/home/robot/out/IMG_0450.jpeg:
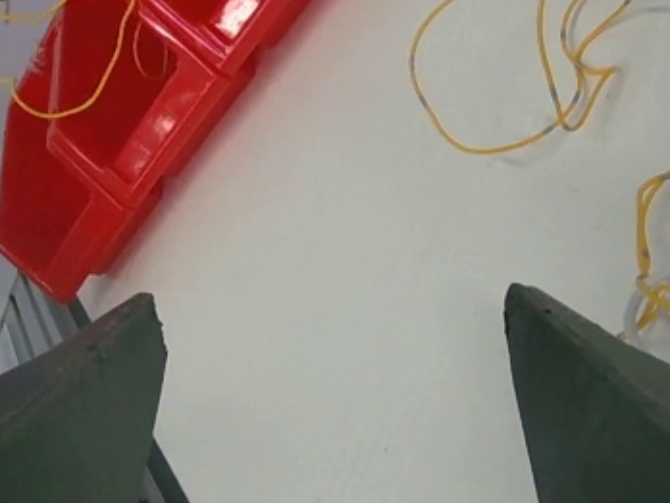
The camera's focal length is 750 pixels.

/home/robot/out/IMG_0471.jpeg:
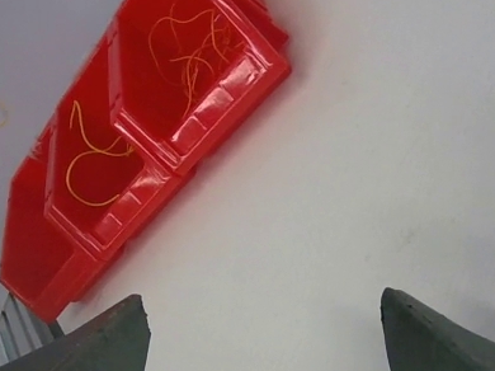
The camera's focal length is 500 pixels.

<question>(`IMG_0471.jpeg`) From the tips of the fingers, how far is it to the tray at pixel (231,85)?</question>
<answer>22.6 centimetres</answer>
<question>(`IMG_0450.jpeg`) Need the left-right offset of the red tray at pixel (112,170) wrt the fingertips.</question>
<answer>13.7 centimetres left</answer>
